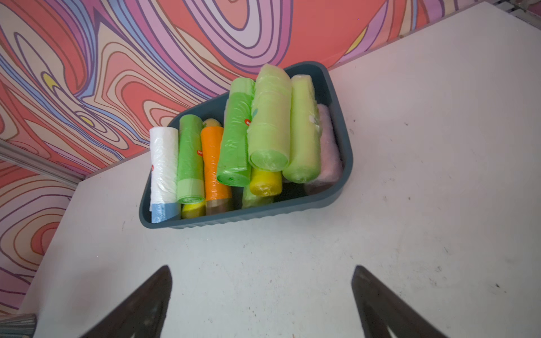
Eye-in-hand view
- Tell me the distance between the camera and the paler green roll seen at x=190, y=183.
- About 30cm
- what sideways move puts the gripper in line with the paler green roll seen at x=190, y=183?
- Left by 11cm
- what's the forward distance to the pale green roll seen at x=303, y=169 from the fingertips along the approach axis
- About 14cm
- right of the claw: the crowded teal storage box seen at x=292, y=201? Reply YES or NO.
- YES
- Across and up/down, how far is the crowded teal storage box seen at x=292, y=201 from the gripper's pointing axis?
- Right by 4cm, then down by 5cm
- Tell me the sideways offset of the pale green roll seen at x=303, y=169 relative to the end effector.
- Right by 5cm
